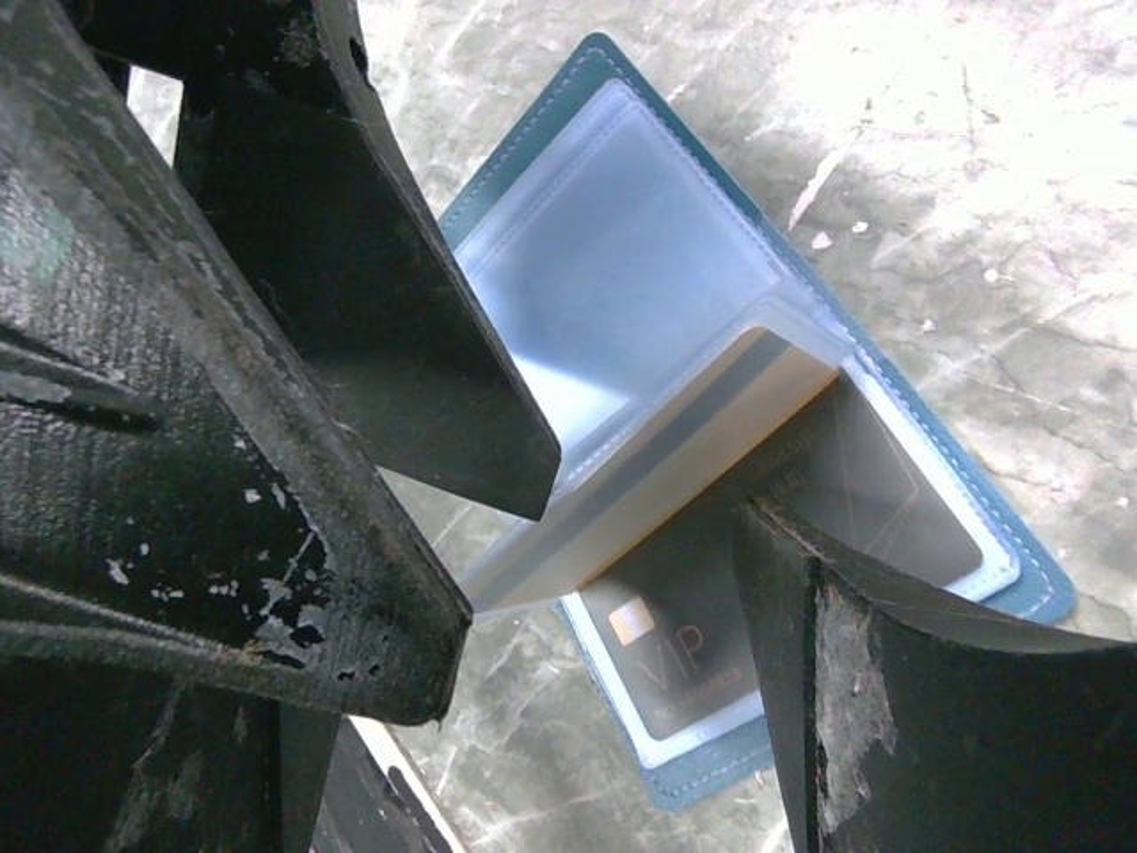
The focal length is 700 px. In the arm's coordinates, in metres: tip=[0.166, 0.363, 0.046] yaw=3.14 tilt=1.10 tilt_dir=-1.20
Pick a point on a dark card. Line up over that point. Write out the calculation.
Dark card: pixel (665, 612)
Going straight down, the gripper lands at: (567, 500)
Offset right in the image ≈ 0.005 m
Offset up in the image ≈ -0.028 m
Image right, in the arm's axes = (cos(yaw), sin(yaw)) = (cos(3.14), sin(3.14)) = (-1.000, 0.002)
Image up, in the arm's axes = (-sin(yaw), cos(yaw)) = (-0.002, -1.000)
Move = offset right × image right + offset up × image up = 0.005 × (-1.000, 0.002) + (-0.028) × (-0.002, -1.000) = (-0.005, 0.028) m
Goal = tip + move = (0.166, 0.363) + (-0.005, 0.028) = (0.161, 0.391) m
Length of the move = √((-0.005)² + 0.028²) = 0.028 m
Lined up already (within 0.02 m)? 0.028 ≥ 0.02, so no
